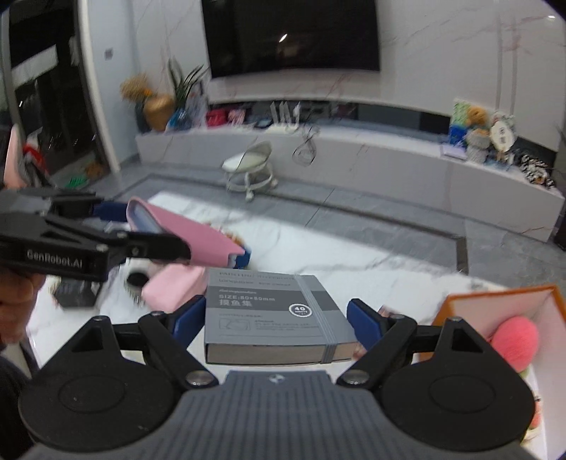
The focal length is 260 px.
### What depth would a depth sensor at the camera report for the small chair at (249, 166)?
approximately 1464 millimetres

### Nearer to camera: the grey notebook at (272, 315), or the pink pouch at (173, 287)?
the grey notebook

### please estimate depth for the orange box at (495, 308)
approximately 247 millimetres

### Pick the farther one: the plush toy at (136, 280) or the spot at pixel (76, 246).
the plush toy at (136, 280)

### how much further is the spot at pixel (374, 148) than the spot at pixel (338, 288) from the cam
approximately 863 millimetres

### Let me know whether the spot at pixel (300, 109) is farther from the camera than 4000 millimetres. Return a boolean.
false

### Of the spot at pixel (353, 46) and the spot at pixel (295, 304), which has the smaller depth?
the spot at pixel (295, 304)

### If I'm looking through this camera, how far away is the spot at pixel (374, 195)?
approximately 1446 millimetres

